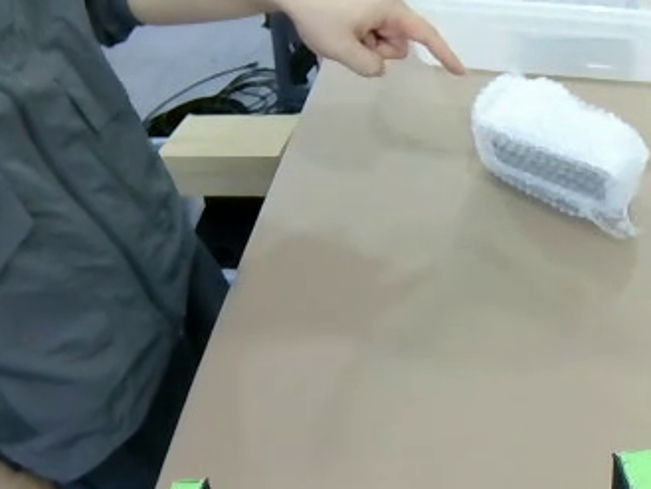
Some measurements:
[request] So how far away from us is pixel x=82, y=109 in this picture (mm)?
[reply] Close to 553 mm.
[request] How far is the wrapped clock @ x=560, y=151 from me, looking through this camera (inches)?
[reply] 22.0 in, roughly.
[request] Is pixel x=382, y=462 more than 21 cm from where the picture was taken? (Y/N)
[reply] Y
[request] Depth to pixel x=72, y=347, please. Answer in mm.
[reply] That's 571 mm.
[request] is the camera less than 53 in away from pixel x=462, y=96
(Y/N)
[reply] Y
